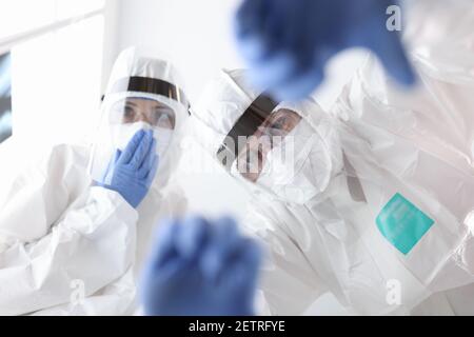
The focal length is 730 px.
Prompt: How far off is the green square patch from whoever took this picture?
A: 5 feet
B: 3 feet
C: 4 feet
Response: A

